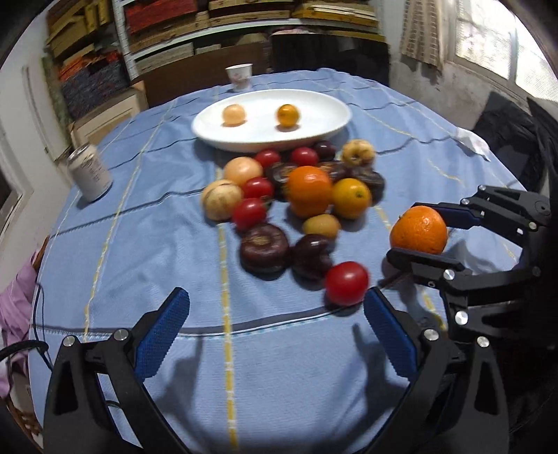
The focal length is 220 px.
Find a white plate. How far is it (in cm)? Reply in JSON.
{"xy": [324, 115], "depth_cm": 33.6}
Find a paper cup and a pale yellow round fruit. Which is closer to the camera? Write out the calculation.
Paper cup: pixel (239, 73), depth ≈ 48.7 cm
Pale yellow round fruit: pixel (221, 196), depth ≈ 19.0 cm
Compare the depths: 19.0 < 48.7
Closer to the camera: pale yellow round fruit
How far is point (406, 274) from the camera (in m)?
0.147
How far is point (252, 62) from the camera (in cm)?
109.6
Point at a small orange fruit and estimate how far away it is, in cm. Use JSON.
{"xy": [421, 231], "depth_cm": 11.6}
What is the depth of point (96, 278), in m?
0.169
